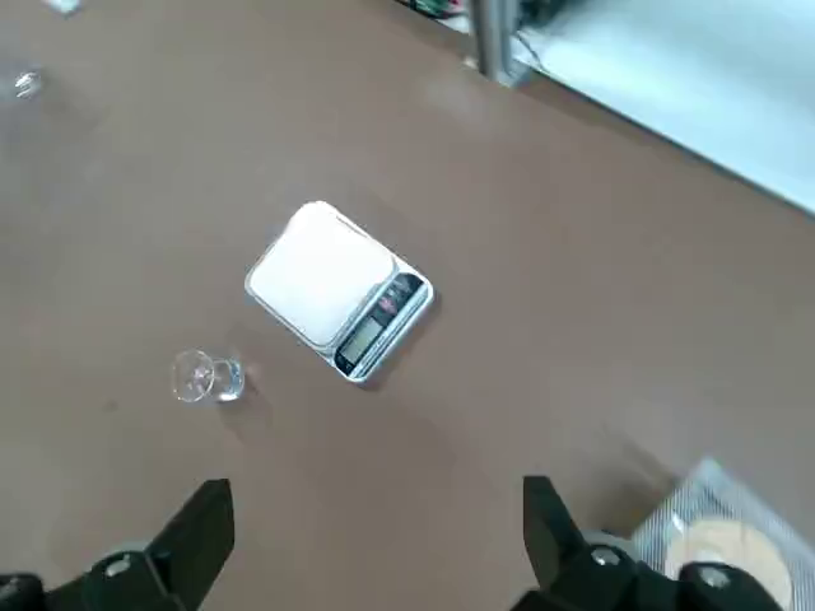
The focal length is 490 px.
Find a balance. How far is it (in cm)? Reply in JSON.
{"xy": [349, 298], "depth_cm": 57.4}
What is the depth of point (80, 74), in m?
0.805
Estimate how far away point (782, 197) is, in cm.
53.5
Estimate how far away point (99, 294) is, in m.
0.694
